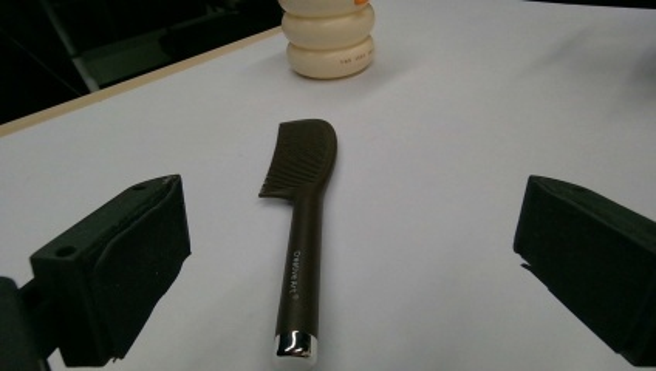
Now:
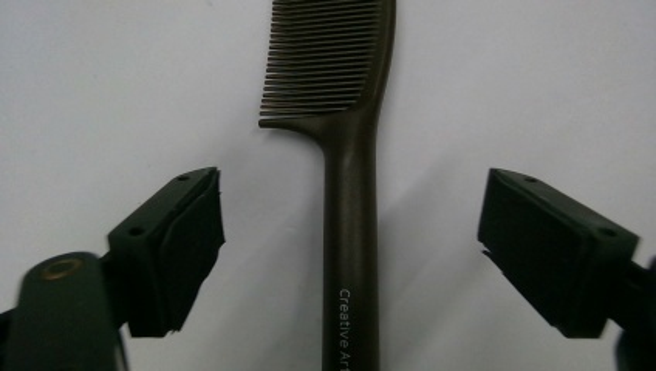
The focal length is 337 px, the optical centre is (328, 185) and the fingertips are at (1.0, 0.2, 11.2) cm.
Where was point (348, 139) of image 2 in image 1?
[307, 195]
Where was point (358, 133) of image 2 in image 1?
[312, 192]
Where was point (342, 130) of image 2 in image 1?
[303, 190]
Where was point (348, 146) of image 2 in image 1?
[306, 198]
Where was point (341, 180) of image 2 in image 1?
[300, 210]
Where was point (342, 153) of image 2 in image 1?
[303, 200]
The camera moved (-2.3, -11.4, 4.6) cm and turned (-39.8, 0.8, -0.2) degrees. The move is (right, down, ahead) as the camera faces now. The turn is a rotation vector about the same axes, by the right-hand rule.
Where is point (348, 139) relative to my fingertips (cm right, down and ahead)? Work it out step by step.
Match in image 1: (307, 195)
Lens distortion: small
With the camera's turn undone = (307, 195) rotated by (39.8, -0.8, 0.2) degrees = (296, -80)
Disparity in y = -80 − 139 = -219 px
Pixels from centre = -80 − 185 = -265 px
Depth = (focal length × move down − pixels from centre × move ahead) ÷ disparity = (337 × (-11.4) − (-265) × 4.6) ÷ (-219) = (-3841.8 − (-1219)) ÷ (-219) = -2622.8 ÷ (-219) = 12.0 cm
Right of the camera = (x − centre x) × depth ÷ focal length = (348 − 328) × 12.0 ÷ 337 = 0.7 cm
Down from the camera = (y − centre y) × depth ÷ focal length = (139 − 185) × 12.0 ÷ 337 = -1.6 cm
Offset = (right, down, depth) − fingertips = (0.7, -1.6, 12.0) − (1.0, 0.2, 11.2) = (-0.3, -1.8, 0.8) cm
Between the fingers? maybe
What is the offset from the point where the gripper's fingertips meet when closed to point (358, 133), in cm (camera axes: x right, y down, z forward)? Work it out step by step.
Match in image 1: (312, 192)
Lens distortion: small
With the camera's turn undone = (312, 192) rotated by (39.8, -0.8, 0.2) degrees = (302, -84)
Disparity in y = -84 − 133 = -217 px
Pixels from centre = -84 − 185 = -269 px
Depth = (focal length × move down − pixels from centre × move ahead) ÷ disparity = (337 × (-11.4) − (-269) × 4.6) ÷ (-217) = (-3841.8 − (-1237.4)) ÷ (-217) = -2604.4 ÷ (-217) = 12.0 cm
Right of the camera = (x − centre x) × depth ÷ focal length = (358 − 328) × 12.0 ÷ 337 = 1.1 cm
Down from the camera = (y − centre y) × depth ÷ focal length = (133 − 185) × 12.0 ÷ 337 = -1.9 cm
Offset = (right, down, depth) − fingertips = (1.1, -1.9, 12.0) − (1.0, 0.2, 11.2) = (0.1, -2.1, 0.8) cm
Between the fingers? maybe
